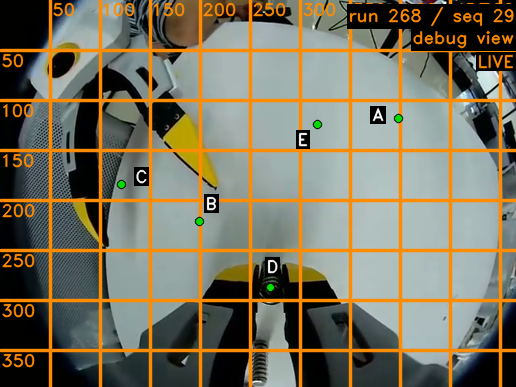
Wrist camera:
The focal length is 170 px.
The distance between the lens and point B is 14.4 cm.
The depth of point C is 15.2 cm.
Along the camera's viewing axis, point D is 8.9 cm out.
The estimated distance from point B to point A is 27.2 cm.
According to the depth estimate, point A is 16.3 cm from the camera.
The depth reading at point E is 15.9 cm.
